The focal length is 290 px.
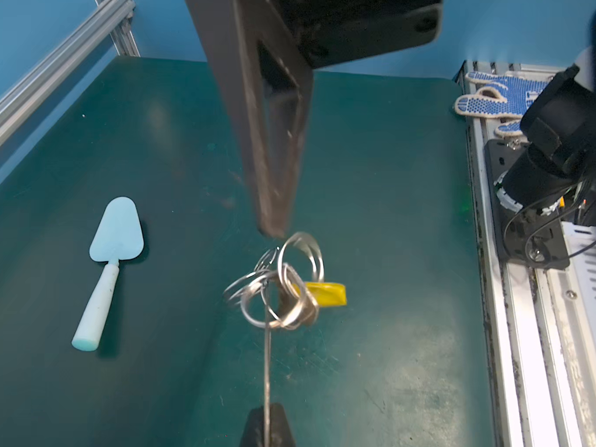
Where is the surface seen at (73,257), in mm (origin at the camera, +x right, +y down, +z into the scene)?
(-304, 43, 361)

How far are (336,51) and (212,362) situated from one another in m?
0.287

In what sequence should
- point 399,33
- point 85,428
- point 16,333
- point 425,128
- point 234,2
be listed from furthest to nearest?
point 425,128
point 16,333
point 85,428
point 399,33
point 234,2

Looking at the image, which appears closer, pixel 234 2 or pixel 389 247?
pixel 234 2

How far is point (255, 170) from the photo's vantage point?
0.095 meters

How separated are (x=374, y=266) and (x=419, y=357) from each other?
0.105 metres

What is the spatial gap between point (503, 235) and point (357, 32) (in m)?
0.357

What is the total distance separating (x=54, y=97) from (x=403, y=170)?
0.617m

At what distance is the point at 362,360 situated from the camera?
311 millimetres

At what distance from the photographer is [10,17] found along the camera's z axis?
0.439 metres

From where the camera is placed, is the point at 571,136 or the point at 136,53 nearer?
the point at 571,136

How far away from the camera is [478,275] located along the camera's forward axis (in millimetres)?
378

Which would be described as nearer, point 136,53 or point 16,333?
point 16,333

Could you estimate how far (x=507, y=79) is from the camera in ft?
1.881

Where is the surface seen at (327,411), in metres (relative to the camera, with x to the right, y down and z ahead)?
(0.029, 0.175, 0.281)

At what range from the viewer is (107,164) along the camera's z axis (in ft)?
1.508

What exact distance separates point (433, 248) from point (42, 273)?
510 millimetres

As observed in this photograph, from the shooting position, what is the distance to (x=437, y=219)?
16.63 inches

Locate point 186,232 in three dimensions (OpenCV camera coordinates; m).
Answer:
(-0.155, 0.013, 0.391)

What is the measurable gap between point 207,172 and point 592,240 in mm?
509

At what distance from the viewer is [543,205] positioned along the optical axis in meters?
0.394

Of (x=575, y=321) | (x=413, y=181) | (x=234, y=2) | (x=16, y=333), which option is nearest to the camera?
(x=234, y=2)

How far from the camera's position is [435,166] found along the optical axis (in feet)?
1.567
